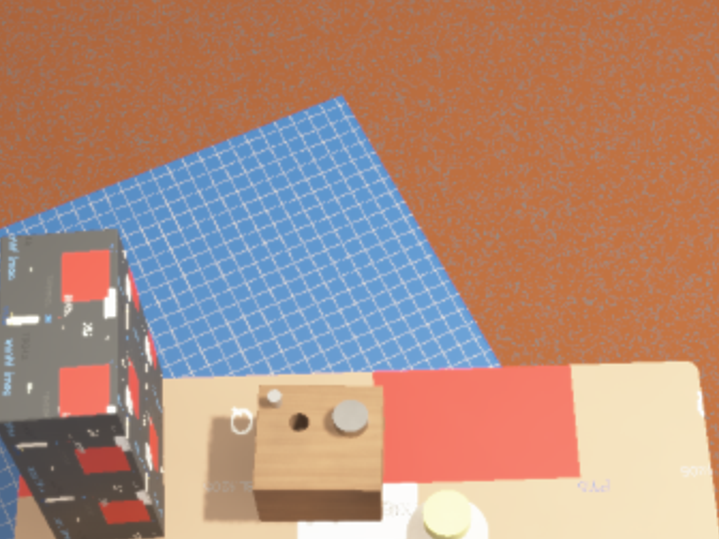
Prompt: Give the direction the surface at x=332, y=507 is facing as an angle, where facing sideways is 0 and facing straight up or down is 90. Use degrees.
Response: 0°

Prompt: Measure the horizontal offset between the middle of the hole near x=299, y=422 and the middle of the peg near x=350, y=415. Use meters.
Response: 0.03 meters

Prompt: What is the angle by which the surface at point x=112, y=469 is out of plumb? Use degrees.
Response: 0°

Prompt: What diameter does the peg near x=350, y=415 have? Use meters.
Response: 0.02 meters

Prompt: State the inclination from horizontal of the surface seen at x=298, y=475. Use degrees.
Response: 0°

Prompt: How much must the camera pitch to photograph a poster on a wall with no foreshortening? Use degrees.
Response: 58°

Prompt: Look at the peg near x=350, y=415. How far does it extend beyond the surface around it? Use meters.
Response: 0.01 meters

